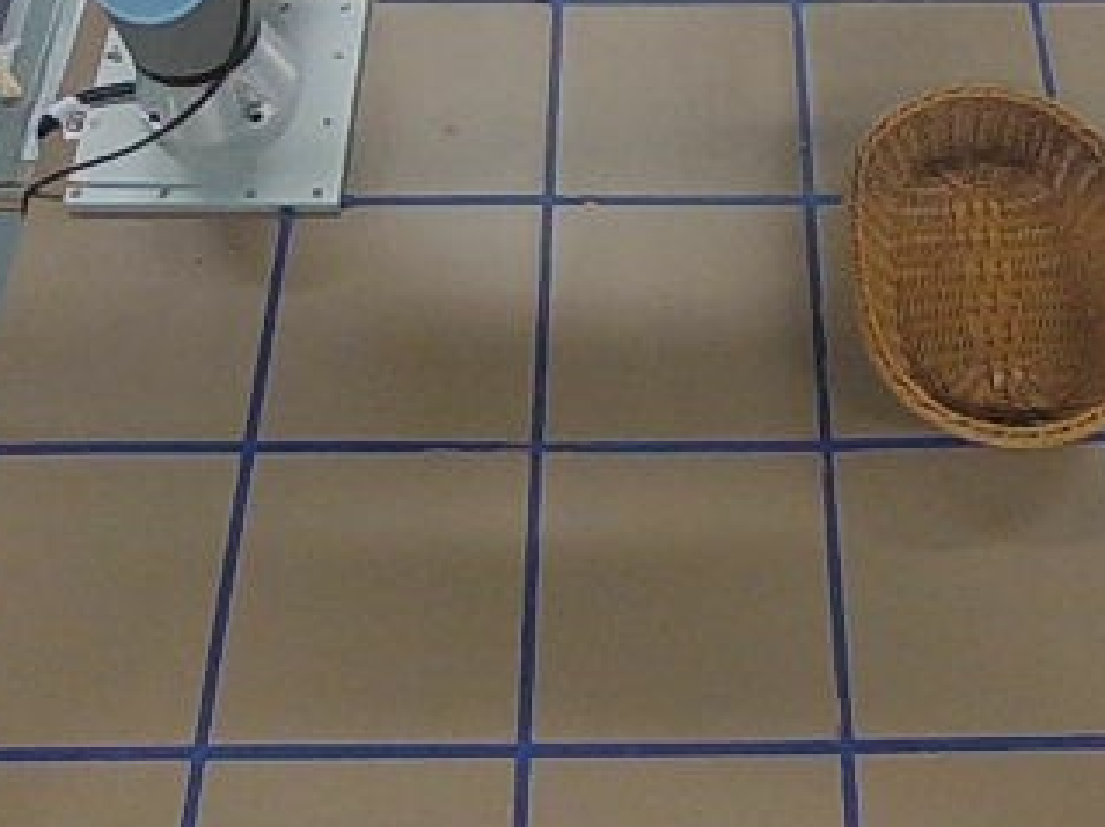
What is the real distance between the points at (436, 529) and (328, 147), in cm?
38.8
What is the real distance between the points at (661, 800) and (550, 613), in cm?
16.2
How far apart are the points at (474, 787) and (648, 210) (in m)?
0.51
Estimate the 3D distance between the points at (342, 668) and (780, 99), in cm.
64.3
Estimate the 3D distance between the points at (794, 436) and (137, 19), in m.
0.64
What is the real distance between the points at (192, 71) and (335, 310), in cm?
24.1
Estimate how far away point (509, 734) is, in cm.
95.3
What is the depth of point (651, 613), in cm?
99.5
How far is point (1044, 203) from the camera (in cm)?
115.3
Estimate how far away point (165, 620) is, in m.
0.99
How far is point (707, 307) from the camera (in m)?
1.12
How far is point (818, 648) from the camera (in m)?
0.98
